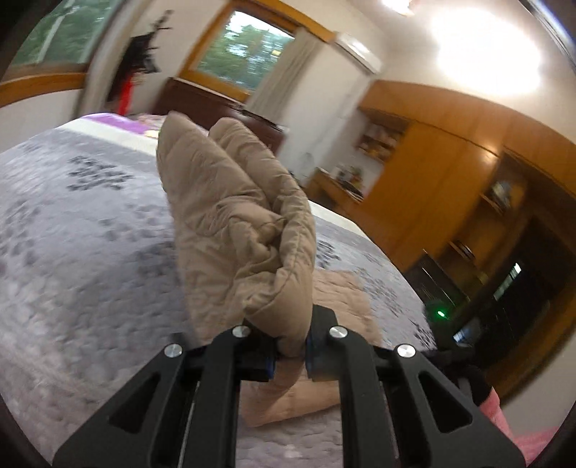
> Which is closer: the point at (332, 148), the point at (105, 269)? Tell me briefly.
The nearer one is the point at (105, 269).
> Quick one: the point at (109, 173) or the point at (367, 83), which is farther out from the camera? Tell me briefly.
I'd go with the point at (367, 83).
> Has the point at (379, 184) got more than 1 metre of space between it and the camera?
yes
